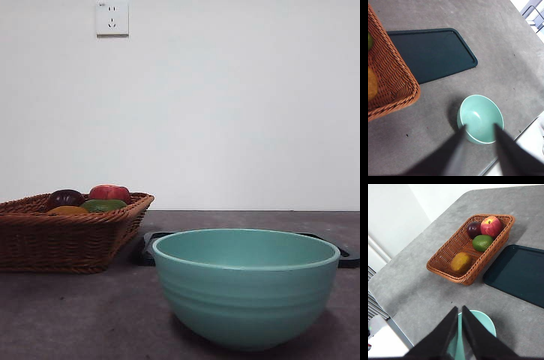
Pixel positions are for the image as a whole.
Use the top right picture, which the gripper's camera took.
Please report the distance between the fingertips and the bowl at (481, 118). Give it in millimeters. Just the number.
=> 321
